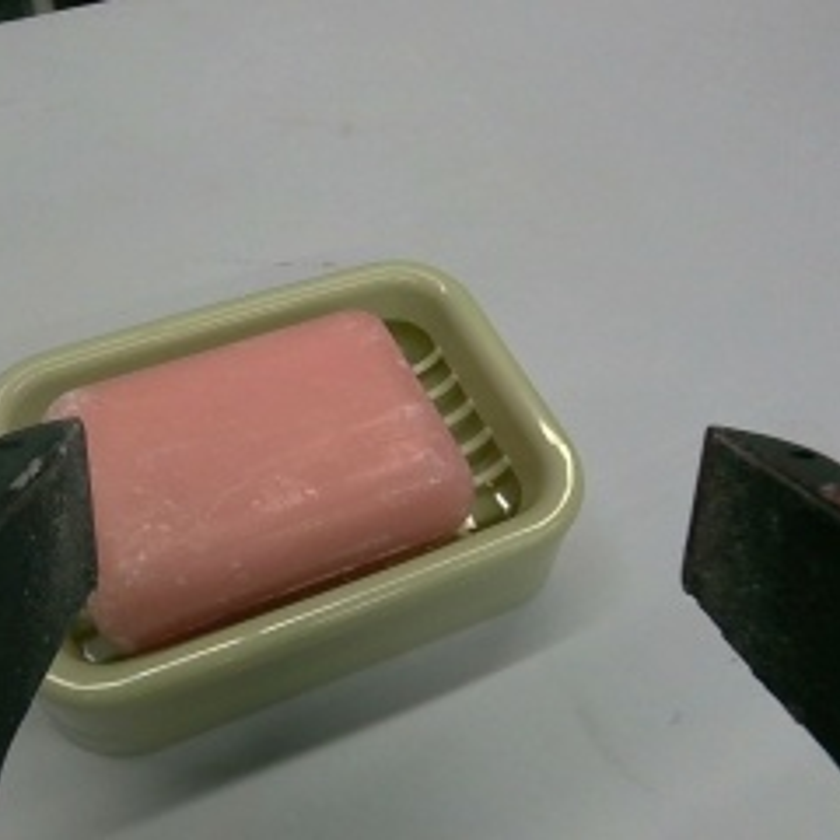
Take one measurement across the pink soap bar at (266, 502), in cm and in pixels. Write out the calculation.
True span ~ 5.2 cm
Endpoints: (216, 350), (296, 593)
Apparent span = sqrt((296 - 216)**2 + (593 - 350)**2) = 256 px
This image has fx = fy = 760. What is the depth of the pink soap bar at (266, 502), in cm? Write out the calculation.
Distance = focal length * true span / apparent span = 760 * 5.2 / 256 = 15.4 cm
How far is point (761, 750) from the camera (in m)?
0.159
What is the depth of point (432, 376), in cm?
19.3
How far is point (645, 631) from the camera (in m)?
0.173
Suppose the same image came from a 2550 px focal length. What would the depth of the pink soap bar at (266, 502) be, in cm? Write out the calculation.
Distance = focal length * true span / apparent span = 2550 * 5.2 / 256 = 51.8 cm
